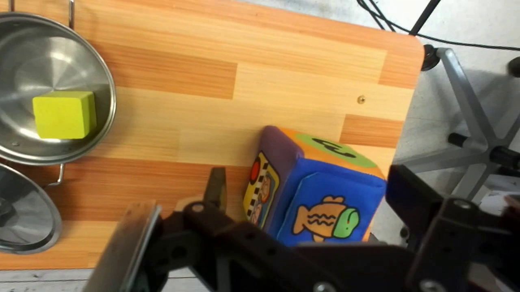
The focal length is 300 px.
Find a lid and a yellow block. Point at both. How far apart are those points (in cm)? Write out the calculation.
Lid: pixel (28, 214), depth ≈ 23.4 cm
Yellow block: pixel (61, 116), depth ≈ 20.6 cm
Gap across the image ≈ 8.7 cm
Depth gap = 23.4 − 20.6 = 2.8 cm
Total distance = √(gap across the image² + depth gap²) = √(8.7² + 2.8²) = 9.1 cm
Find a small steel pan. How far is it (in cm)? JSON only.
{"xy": [109, 93], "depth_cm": 23.4}
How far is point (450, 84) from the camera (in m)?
1.019
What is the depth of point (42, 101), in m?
0.201
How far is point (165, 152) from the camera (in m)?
0.263
